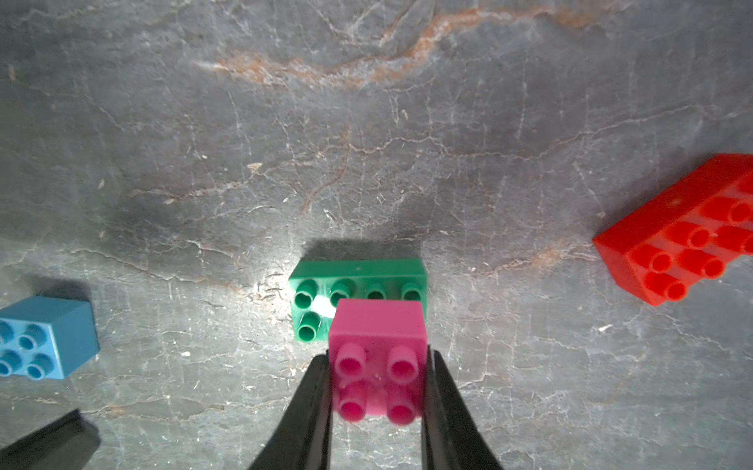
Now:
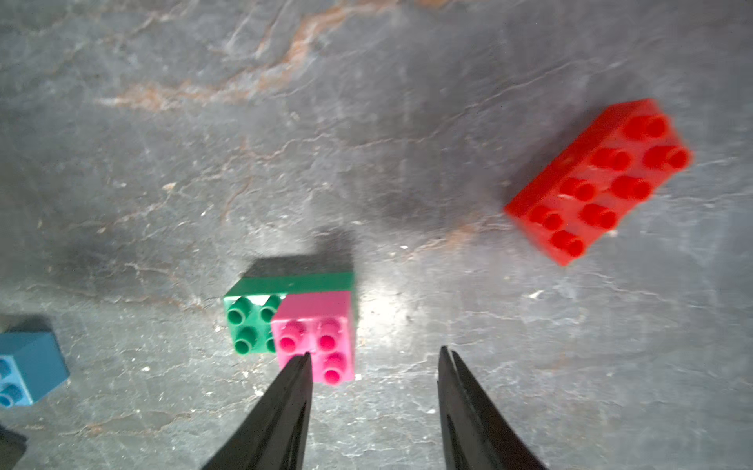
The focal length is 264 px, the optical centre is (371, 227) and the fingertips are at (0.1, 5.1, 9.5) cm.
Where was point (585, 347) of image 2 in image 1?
[640, 385]
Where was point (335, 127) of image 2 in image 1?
[443, 131]
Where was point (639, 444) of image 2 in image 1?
out of view
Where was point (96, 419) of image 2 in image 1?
[119, 400]
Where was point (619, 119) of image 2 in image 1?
[736, 170]
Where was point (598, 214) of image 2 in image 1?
[705, 261]
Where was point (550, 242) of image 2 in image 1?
[643, 281]
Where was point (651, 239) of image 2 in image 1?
[726, 289]
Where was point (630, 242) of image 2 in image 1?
[706, 289]
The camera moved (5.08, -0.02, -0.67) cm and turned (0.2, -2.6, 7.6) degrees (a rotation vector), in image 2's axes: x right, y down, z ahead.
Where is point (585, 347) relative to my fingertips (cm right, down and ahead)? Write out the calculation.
Same point in image 1: (640, 385)
Lens distortion: small
Without the rotation = (640, 385) rotated by (-0.2, 2.6, -7.6) degrees = (686, 355)
Shift in x = 686 - 585 = 101 px
Pixels from centre = 686 - 371 = 315 px
Depth = (focal length · move right - pixels from centre · move ahead) / shift = (264 · 5.08 - 315 · (-0.67)) / 101 = (1341.12 - (-211.05)) / 101 = 1552.17 / 101 = 15.4 cm
Right of the camera ≈ 12.6 cm
Down from the camera ≈ 6.5 cm
From the fingertips = (right, down, depth) - fingertips = (12.6, 6.5, 15.4) - (0.1, 5.1, 9.5) = (12.5, 1.4, 5.9) cm
Between the fingers? no
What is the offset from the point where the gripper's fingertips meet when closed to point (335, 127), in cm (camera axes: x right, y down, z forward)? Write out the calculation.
Same point in image 1: (443, 131)
Lens distortion: small
Without the rotation = (443, 131) rotated by (-0.2, 2.6, -7.6) degrees = (442, 121)
Shift in x = 442 - 335 = 107 px
Pixels from centre = 442 - 371 = 71 px
Depth = (focal length · move right - pixels from centre · move ahead) / shift = (264 · 5.08 - 71 · (-0.67)) / 107 = (1341.12 - (-47.57)) / 107 = 1388.69 / 107 = 13.0 cm
Right of the camera ≈ -1.8 cm
Down from the camera ≈ -4.6 cm
From the fingertips = (right, down, depth) - fingertips = (-1.8, -4.6, 13.0) - (0.1, 5.1, 9.5) = (-1.9, -9.7, 3.5) cm
Between the fingers? no
